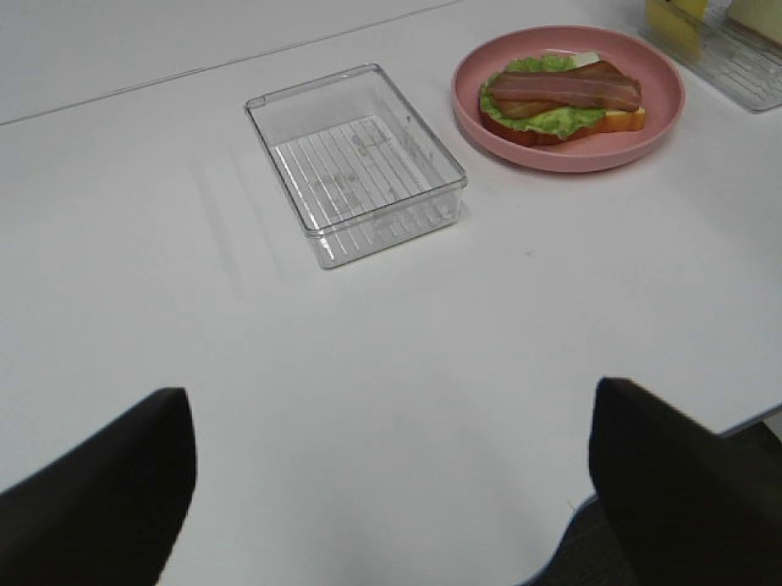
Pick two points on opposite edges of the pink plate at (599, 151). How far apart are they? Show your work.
Actual size ≈ 20.5 cm
Edges: (453, 98), (684, 98)
Apparent size = 684 - 453 = 231 px
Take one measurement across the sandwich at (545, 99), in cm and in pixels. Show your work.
Actual size ≈ 14.7 cm
Edges: (479, 108), (640, 87)
Apparent size = √((640 - 479)² + (108 - 87)²) = 162 px
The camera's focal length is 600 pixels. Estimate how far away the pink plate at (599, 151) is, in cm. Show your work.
Distance = focal length · actual size / apparent size = 600 · 20.5 / 231 = 53.2 cm
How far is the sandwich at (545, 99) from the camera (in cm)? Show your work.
Distance = focal length · actual size / apparent size = 600 · 14.7 / 162 = 54.4 cm
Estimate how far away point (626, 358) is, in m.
0.408
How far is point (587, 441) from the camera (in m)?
0.372
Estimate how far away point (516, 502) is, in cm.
35.1
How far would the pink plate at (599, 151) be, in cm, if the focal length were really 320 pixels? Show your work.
Distance = focal length · actual size / apparent size = 320 · 20.5 / 231 = 28.4 cm
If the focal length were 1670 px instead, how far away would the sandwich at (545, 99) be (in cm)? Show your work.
Distance = focal length · actual size / apparent size = 1670 · 14.7 / 162 = 151.5 cm
